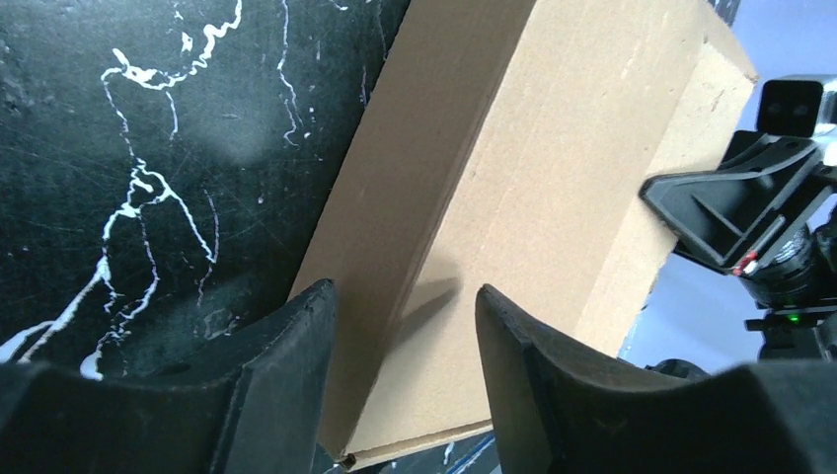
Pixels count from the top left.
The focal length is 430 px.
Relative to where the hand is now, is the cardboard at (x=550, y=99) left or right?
right
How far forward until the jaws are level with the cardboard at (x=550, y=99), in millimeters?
60 mm
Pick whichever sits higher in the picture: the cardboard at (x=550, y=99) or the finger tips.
the cardboard at (x=550, y=99)
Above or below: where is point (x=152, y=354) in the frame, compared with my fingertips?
below
